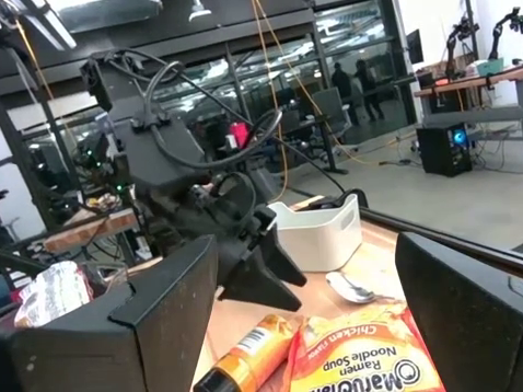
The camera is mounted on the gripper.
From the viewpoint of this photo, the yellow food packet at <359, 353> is 12.5 in away.
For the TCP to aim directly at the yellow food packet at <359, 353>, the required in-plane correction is 2.4 in to the right and 7.5 in down.
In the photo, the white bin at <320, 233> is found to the right of the gripper.
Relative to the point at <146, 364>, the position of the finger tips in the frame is higher.
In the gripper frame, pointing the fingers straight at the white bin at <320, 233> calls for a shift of 1.9 in to the right and 7.5 in down.
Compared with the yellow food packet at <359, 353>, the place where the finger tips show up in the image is higher.
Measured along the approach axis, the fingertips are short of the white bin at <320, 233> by 15.1 in.
